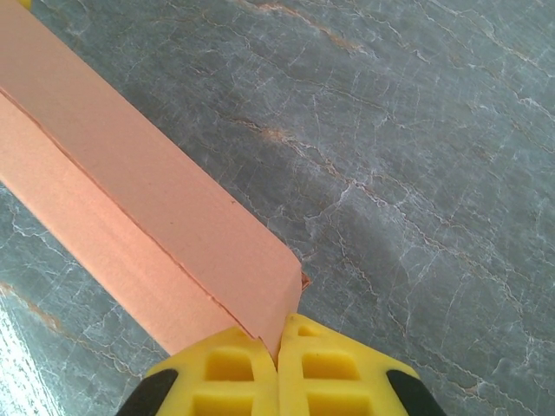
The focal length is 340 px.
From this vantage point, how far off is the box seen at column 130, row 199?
Roughly 0.087 m.
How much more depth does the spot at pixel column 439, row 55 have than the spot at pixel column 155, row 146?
Roughly 0.171 m.
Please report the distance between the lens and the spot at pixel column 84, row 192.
Roughly 0.090 m.
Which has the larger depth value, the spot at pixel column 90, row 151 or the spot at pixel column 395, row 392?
The spot at pixel column 90, row 151.
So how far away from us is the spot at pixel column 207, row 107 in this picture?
Roughly 0.230 m.
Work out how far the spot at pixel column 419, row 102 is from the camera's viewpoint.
Roughly 0.254 m.
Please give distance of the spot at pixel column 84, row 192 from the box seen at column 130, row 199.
Roughly 0.014 m.
